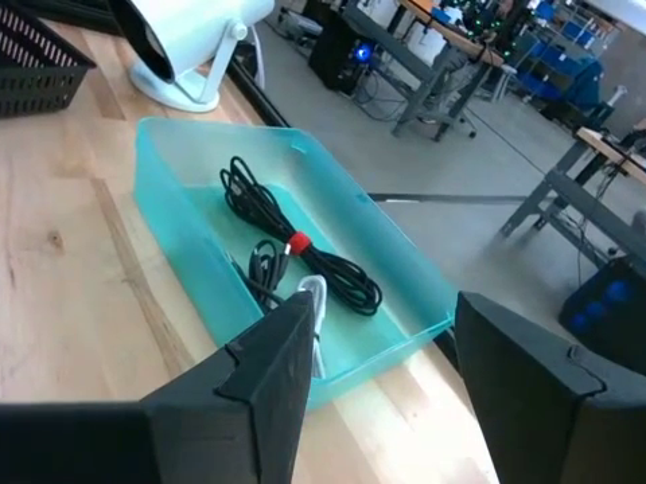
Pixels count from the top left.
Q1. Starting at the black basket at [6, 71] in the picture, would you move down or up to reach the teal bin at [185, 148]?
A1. Down.

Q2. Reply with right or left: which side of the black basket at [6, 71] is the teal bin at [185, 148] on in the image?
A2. Right.

